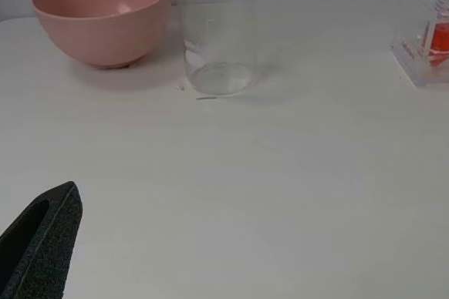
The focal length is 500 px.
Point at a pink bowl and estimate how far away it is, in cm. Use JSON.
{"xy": [113, 29], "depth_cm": 48.9}
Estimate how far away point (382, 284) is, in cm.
33.4
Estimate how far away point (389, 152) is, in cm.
43.0
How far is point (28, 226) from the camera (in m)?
0.101
